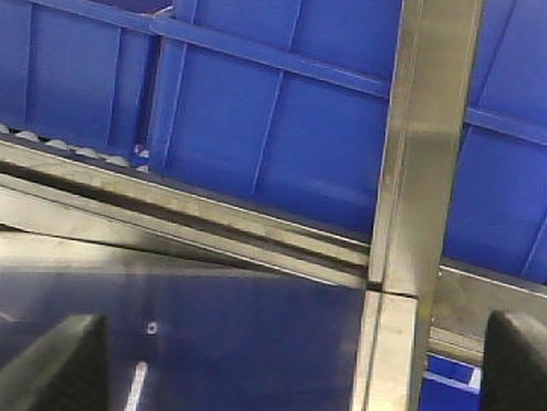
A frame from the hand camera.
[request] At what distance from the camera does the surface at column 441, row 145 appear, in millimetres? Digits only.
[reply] 638
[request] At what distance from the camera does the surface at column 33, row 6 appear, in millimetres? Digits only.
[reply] 806
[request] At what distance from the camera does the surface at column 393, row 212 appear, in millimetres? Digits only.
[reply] 673
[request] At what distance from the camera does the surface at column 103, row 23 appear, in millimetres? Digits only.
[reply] 797
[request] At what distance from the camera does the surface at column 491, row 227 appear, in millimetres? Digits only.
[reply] 765
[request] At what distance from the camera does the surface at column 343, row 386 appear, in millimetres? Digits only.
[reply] 567
